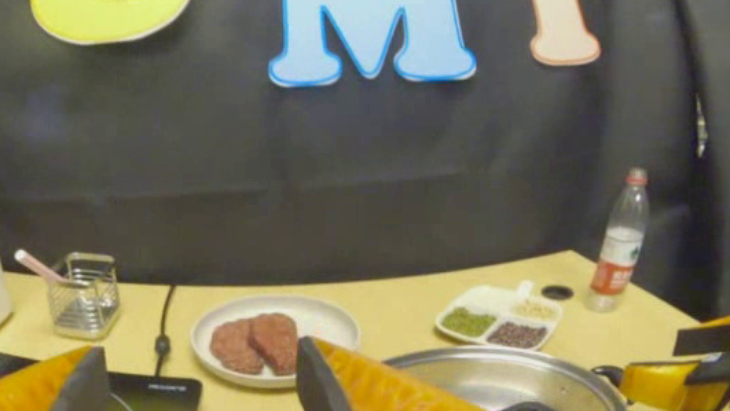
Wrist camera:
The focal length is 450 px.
Between pixel x=479, y=194 and pixel x=198, y=87, the one that comes first in depth is pixel x=198, y=87.
Ranking pixel x=419, y=164 and pixel x=41, y=270 by depth, the farther comes out as pixel x=419, y=164.
Pixel x=198, y=87 and pixel x=479, y=194 sit about 21.4 inches from each other.
The distance from the camera to pixel x=39, y=342 comes out to 17.5 inches.
Checking pixel x=487, y=254 against pixel x=65, y=157, the one with less depth is pixel x=65, y=157.
